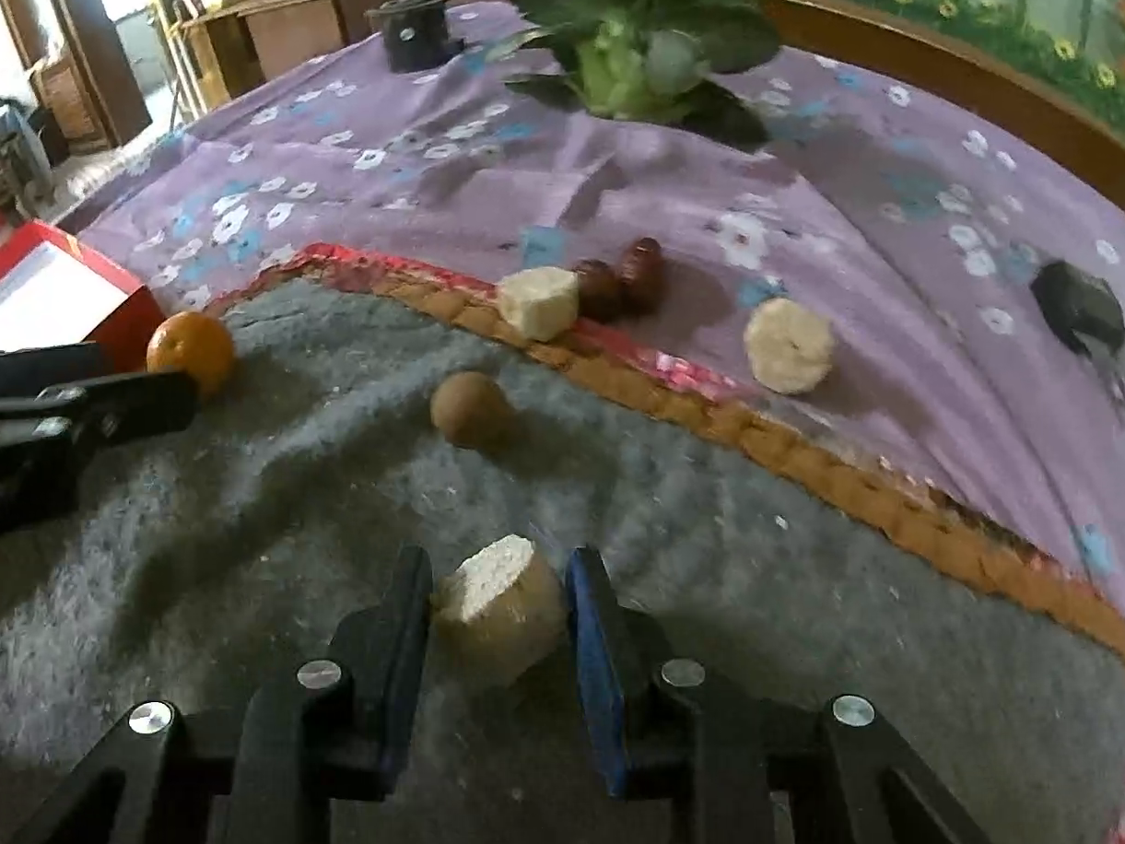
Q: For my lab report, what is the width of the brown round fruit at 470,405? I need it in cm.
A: Best guess: 2.0 centimeters.
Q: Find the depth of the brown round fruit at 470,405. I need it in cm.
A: It's roughly 14.7 centimeters from the lens.
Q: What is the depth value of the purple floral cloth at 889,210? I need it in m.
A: 0.228 meters.
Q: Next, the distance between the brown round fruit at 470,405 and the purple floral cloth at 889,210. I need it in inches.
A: My estimate is 10.0 inches.
